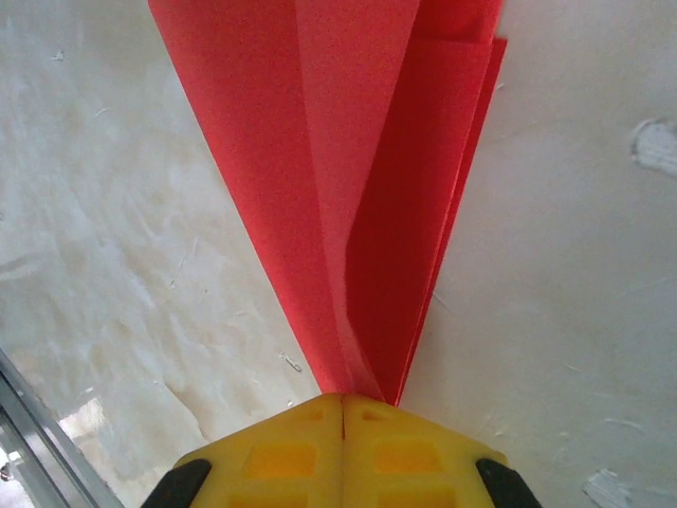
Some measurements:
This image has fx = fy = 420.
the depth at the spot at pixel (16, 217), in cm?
approximately 19.7cm
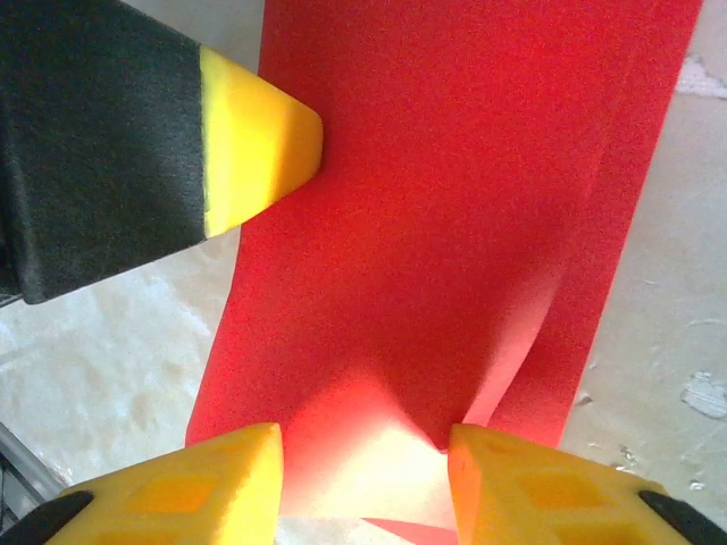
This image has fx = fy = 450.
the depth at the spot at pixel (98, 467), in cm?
approximately 19.5cm
